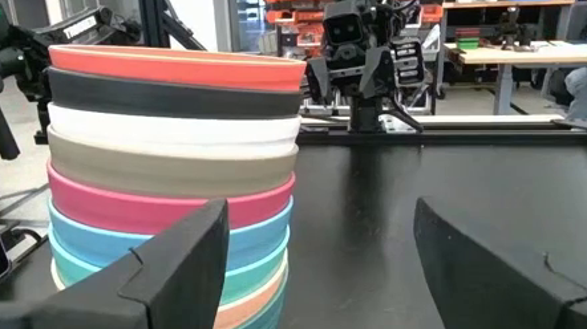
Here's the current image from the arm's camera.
(1) Give the depth of the spot at (195,143) relative to the camera. (in centimeters) Reply in plain English.
Solution: Roughly 21 cm from the viewpoint.
(2) The spot at (243,130) is how far from the camera in centimeters? Reply in plain English.
Solution: The camera is 22 cm from the spot at (243,130).
(3) Give me the range from the camera to the spot at (268,250). (in centimeters) Reply in plain English.
Solution: Around 25 cm.
(4) I wonder if the spot at (67,295) is further away from the camera than the spot at (24,11).
Solution: no
